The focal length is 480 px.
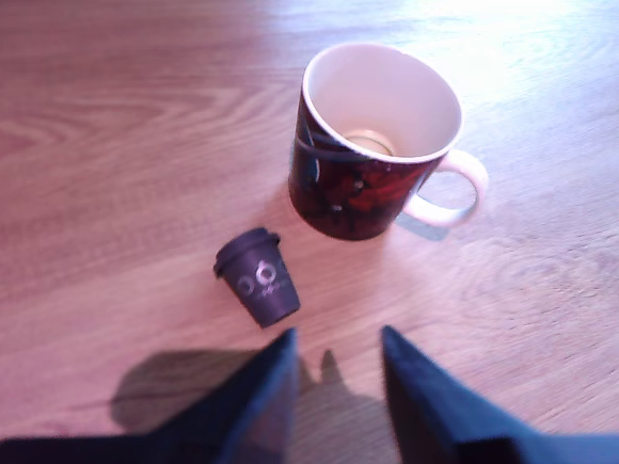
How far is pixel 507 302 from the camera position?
0.28 metres

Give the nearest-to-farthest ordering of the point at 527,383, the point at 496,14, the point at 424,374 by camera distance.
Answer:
the point at 424,374
the point at 527,383
the point at 496,14

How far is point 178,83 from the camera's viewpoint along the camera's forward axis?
32.4 centimetres

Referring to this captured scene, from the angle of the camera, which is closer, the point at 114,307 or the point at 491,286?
the point at 114,307

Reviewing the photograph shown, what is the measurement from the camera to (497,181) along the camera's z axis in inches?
13.23

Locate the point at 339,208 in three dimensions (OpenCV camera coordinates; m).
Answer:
(0.016, -0.012, 0.257)

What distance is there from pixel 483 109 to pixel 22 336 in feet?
1.11

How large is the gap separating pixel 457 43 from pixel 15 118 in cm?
34.0

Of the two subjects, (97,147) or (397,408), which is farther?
(97,147)

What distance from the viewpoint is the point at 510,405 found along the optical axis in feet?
0.82

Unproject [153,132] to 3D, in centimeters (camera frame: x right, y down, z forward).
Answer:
(-9.5, -6.1, 29.7)

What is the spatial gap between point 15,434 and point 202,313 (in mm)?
90

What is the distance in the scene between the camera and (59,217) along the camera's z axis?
0.26 m

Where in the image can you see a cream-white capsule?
(368,143)

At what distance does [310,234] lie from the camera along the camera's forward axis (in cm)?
28.1

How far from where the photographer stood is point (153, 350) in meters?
0.23

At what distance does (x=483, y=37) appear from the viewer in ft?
1.41

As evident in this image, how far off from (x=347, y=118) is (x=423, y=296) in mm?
113
